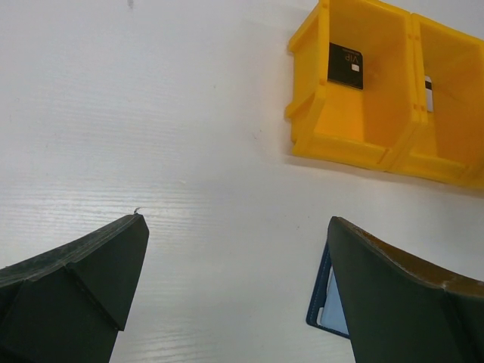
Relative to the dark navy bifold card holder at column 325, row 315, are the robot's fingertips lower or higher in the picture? higher
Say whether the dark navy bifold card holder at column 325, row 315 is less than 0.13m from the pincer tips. no
